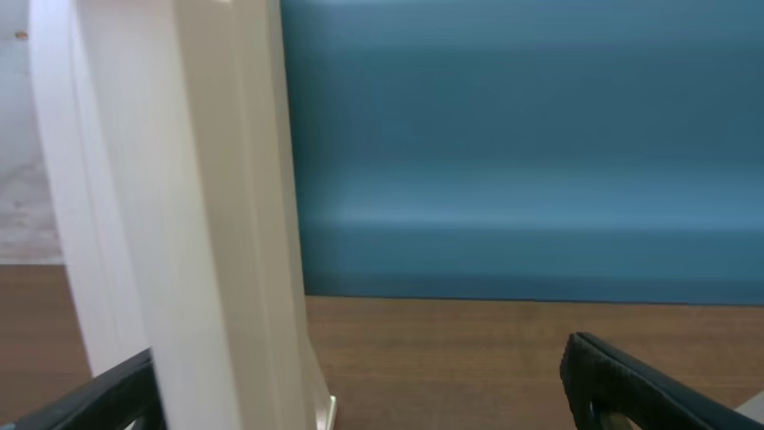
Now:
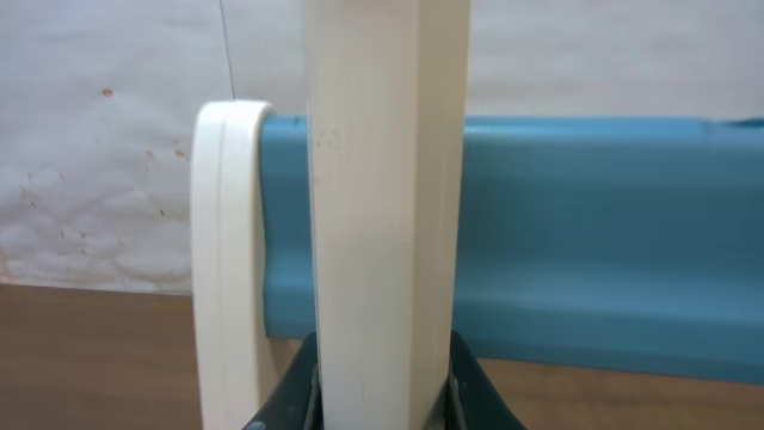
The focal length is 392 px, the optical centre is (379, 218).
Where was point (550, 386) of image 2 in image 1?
[527, 334]
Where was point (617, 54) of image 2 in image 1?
out of view
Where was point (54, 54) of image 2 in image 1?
out of view
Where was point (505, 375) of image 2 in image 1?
[481, 326]
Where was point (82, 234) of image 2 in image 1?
[18, 204]
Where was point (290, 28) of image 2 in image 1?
out of view
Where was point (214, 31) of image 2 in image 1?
out of view
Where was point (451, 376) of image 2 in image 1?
on the gripper
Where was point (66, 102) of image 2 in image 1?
out of view
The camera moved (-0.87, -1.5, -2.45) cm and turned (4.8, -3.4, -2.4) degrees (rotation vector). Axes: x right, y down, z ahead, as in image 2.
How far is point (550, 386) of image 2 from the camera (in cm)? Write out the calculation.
Same point in image 1: (527, 334)
Lens distortion: small
With the camera's turn undone = (527, 334) rotated by (-4.8, 3.4, 2.4) degrees = (553, 381)
Shift in y = 381 - 386 = -5 px, too small to triangulate
Depth: about 35.3 cm
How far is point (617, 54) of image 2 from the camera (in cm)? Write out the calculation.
Same point in image 1: out of view, so can't triangulate
Depth: about 34.0 cm
